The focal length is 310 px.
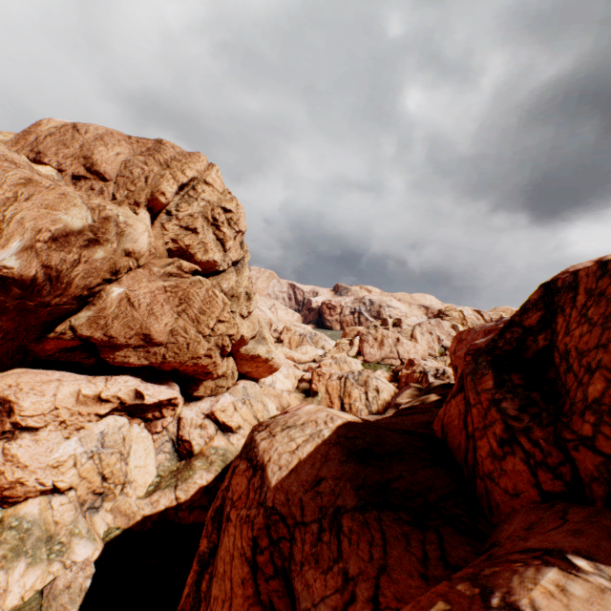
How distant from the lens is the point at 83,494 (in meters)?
22.2

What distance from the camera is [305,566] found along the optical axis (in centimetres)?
915

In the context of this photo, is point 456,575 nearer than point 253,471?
Yes

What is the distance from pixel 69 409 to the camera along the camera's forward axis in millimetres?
22109

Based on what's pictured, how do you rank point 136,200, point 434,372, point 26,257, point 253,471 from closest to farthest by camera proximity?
point 253,471 < point 26,257 < point 136,200 < point 434,372

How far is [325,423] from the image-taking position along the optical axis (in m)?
13.7

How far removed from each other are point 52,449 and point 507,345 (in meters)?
27.7

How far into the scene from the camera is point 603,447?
6.04 m

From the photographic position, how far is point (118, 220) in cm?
2341

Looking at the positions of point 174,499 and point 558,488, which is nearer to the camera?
point 558,488

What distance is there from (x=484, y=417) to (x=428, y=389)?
1622 centimetres

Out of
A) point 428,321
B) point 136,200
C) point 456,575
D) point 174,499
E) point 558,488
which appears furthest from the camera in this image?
point 428,321

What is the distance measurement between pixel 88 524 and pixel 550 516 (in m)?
27.5

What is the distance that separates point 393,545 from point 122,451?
24.3 metres

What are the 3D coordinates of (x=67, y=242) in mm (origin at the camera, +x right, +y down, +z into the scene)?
(-15094, -4023, 19359)

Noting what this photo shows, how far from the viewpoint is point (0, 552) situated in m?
17.7

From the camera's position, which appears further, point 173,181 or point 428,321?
point 428,321

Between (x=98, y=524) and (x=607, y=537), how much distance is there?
97.7 ft

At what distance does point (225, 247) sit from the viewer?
109 ft

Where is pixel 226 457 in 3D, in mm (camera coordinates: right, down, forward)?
(-7493, 14486, 29062)

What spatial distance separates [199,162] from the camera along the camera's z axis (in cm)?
3253

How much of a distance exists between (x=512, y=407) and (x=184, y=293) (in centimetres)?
2574

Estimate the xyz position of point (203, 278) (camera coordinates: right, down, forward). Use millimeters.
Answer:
(-10744, -2875, 32281)
